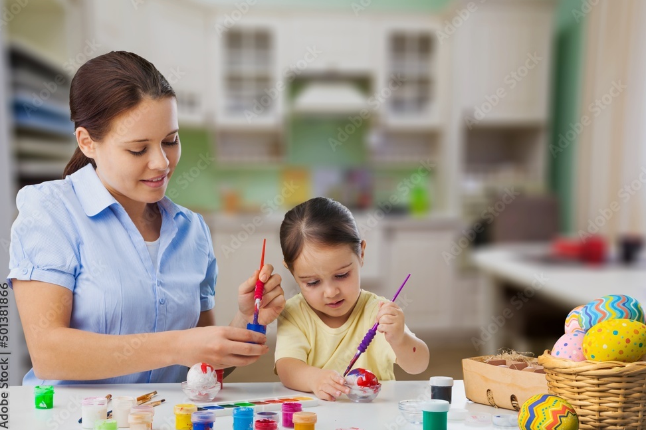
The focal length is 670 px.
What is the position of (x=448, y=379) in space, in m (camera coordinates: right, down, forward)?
(0.21, 0.28, 1.14)

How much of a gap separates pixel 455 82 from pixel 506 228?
4.87 ft

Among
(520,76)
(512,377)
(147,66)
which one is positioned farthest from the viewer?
(520,76)

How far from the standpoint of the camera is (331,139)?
5358mm

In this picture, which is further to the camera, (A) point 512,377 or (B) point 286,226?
(B) point 286,226

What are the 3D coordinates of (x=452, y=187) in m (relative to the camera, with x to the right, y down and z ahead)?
(0.97, -0.21, 5.04)

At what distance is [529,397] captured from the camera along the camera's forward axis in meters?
1.05

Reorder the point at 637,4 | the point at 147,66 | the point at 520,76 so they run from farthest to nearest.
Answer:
1. the point at 520,76
2. the point at 637,4
3. the point at 147,66

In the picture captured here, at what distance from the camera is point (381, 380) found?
1.29 meters

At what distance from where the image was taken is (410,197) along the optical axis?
5346mm

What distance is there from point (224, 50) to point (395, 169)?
1.63 m

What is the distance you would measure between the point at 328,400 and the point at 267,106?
13.4 ft

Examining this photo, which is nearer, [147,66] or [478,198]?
[147,66]

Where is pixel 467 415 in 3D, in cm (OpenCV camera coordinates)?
(23, 31, 105)

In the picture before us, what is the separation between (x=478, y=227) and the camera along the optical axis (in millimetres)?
4937

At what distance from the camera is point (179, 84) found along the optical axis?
4707mm

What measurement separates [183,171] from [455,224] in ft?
6.93

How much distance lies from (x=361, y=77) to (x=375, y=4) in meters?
0.61

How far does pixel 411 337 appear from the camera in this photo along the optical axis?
1197mm

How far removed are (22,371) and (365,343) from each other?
6.89ft

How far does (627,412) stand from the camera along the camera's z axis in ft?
3.00

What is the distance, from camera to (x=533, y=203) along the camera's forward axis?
4082mm
